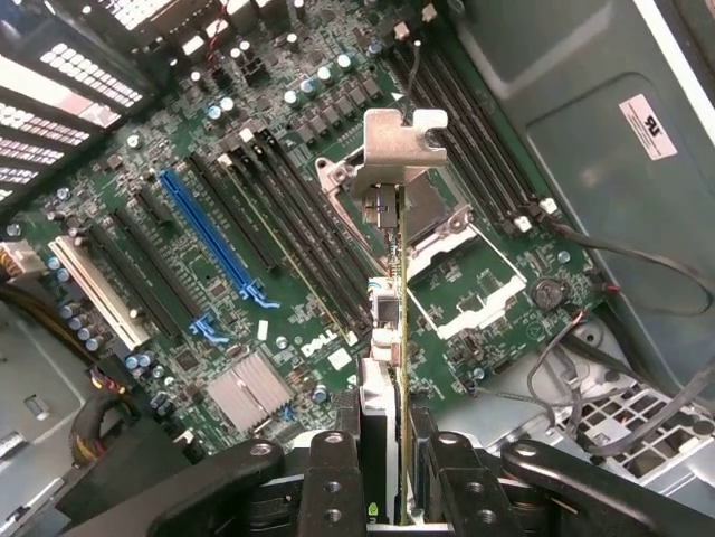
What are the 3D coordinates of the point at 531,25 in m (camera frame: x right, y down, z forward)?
(0.089, -0.127, 0.223)

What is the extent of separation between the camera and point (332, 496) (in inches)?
3.15

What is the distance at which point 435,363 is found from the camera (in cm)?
31.1

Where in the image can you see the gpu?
(400,302)

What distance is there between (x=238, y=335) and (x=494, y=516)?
25.0 centimetres

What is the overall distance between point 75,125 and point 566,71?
0.27 meters

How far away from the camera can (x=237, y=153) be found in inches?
10.85

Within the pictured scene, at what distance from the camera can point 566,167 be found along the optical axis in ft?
0.88

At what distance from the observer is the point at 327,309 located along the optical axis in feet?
0.97

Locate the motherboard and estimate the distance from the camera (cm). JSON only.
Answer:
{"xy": [469, 270], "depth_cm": 30.4}

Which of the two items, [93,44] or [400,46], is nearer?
[93,44]

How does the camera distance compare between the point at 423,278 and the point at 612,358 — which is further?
the point at 612,358

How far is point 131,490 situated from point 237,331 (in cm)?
11.0

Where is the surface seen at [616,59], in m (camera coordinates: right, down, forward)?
(0.110, -0.091, 0.184)

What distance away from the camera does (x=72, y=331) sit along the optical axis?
0.29 meters

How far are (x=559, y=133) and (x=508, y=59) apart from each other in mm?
53

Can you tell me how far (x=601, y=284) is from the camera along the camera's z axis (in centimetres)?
29.9

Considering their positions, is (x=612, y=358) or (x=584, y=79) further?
(x=612, y=358)

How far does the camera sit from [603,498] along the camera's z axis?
0.275 feet
